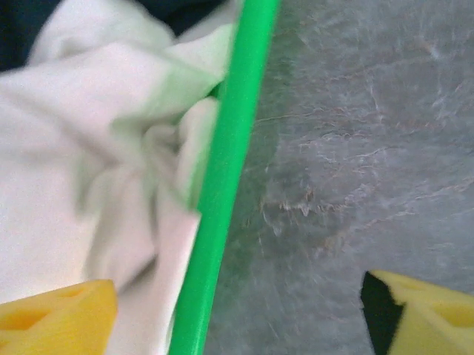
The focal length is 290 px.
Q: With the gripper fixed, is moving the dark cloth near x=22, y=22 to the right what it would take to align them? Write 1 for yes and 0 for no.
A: 1
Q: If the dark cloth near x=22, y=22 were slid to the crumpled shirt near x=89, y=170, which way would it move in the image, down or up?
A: down
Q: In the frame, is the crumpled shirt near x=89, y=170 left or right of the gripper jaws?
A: left
